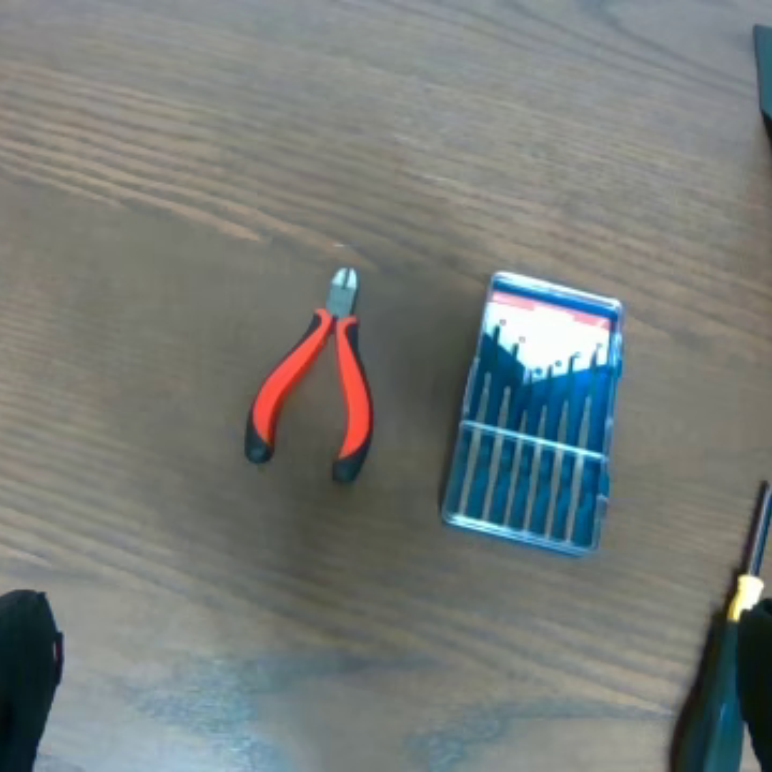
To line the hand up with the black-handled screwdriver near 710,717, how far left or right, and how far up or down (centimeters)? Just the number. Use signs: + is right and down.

+13.1, +17.9

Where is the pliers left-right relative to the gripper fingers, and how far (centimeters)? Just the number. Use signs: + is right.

-3.3

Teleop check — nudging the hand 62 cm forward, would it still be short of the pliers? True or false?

False

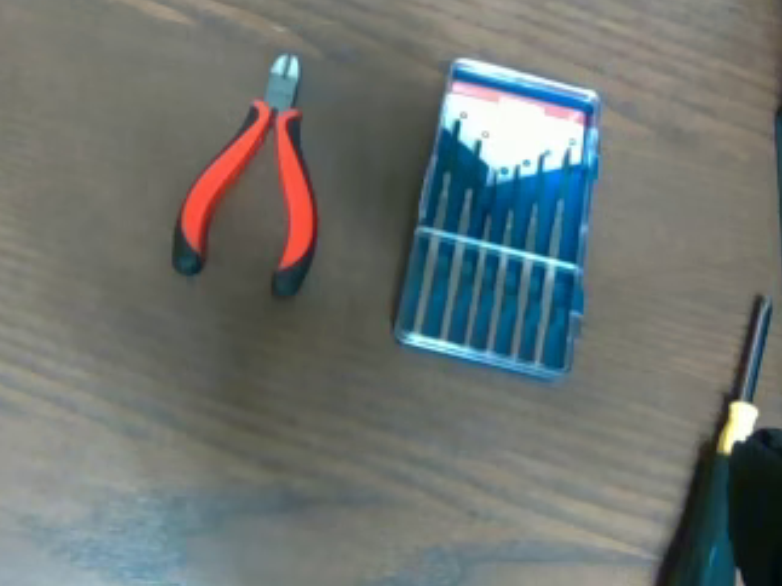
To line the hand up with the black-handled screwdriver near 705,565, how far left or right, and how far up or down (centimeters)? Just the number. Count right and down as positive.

+13.3, +17.8

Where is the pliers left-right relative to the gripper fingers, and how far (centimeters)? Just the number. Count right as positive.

-3.1

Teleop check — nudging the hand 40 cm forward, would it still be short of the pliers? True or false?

False

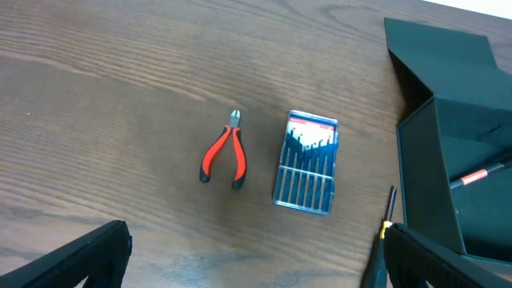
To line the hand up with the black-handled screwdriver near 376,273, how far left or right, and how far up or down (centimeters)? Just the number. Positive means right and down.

+13.3, +18.4

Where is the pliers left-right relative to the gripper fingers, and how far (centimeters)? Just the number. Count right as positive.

-3.4

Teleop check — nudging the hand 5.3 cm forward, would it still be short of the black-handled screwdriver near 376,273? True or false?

True

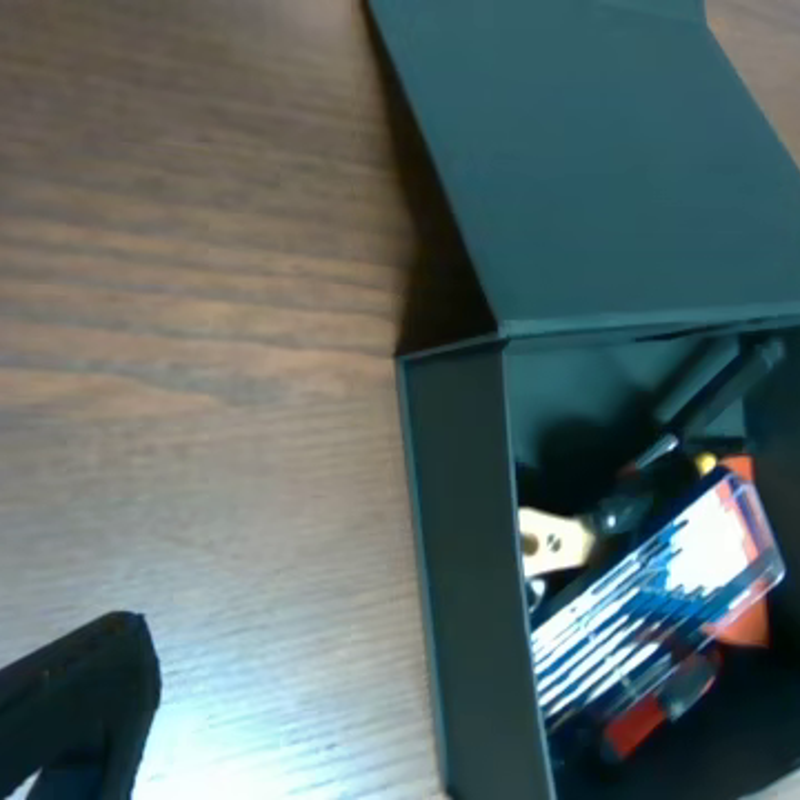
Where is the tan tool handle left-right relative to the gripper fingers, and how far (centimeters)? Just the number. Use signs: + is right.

+2.4

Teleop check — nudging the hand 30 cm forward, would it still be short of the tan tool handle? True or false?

False

